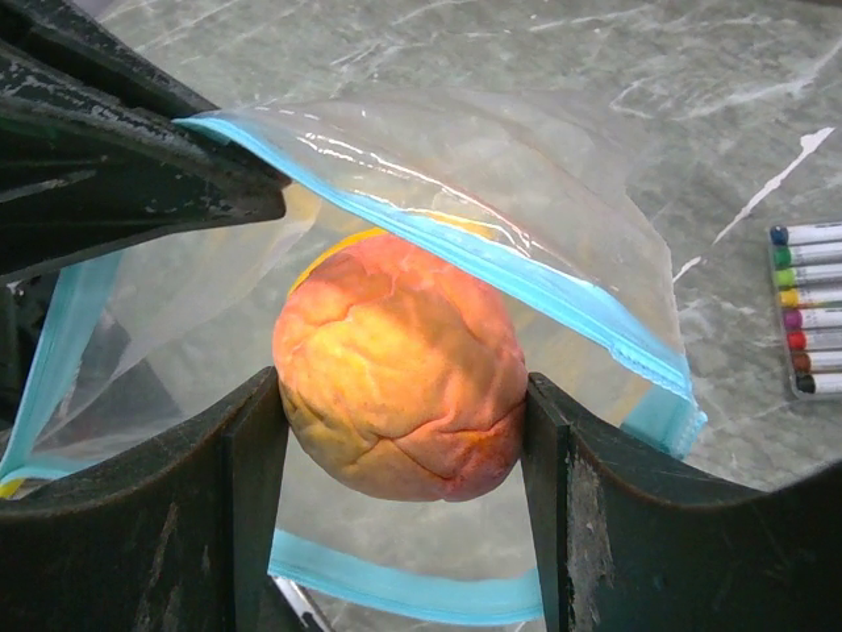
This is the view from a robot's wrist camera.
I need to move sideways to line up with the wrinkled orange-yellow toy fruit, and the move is 1 mm to the left.
